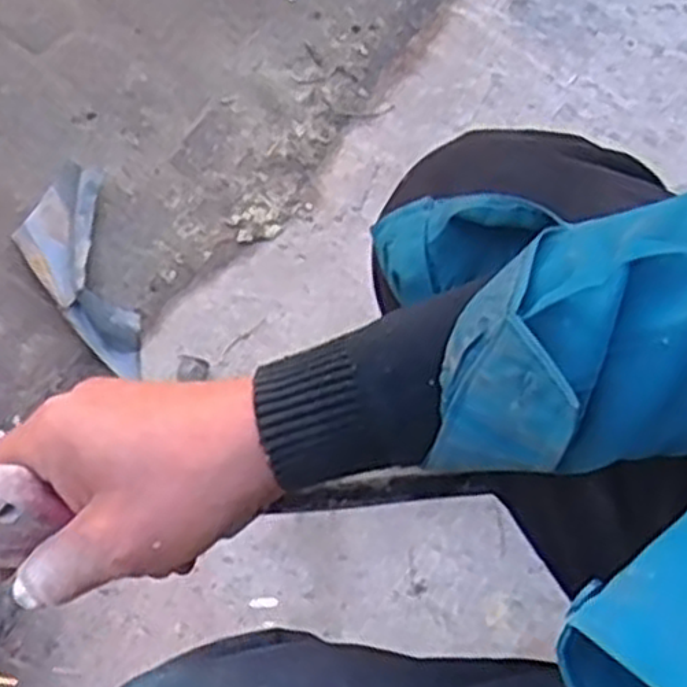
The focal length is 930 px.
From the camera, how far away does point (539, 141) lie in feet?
1.590

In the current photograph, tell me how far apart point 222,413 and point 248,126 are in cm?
74.1

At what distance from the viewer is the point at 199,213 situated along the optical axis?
1.047 metres

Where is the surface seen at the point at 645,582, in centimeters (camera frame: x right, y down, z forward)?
(10.0, 7.9, 31.2)

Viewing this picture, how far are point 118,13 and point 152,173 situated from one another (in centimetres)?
21.4

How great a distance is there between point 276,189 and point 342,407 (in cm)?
70.0

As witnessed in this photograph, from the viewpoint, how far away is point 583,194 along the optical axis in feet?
1.531

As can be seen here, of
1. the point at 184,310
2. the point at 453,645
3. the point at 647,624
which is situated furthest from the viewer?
the point at 184,310

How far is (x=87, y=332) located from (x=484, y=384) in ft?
2.342

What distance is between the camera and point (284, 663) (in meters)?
0.530

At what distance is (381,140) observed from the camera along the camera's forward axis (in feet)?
3.462

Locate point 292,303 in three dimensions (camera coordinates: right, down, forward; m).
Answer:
(-0.053, -0.044, 0.998)

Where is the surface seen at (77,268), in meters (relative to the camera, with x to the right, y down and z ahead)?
(-0.282, -0.082, 1.011)

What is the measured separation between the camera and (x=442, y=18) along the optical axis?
109.3 cm

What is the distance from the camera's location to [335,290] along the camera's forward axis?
99.3cm

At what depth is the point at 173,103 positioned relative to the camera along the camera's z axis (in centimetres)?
107.8

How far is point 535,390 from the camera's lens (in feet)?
1.143

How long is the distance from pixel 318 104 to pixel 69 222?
1.015 ft

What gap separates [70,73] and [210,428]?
0.834 m

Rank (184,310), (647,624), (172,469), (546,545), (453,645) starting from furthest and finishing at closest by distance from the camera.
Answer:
1. (184,310)
2. (453,645)
3. (546,545)
4. (172,469)
5. (647,624)

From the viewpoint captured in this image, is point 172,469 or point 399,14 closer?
point 172,469

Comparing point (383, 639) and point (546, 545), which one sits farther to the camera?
point (383, 639)
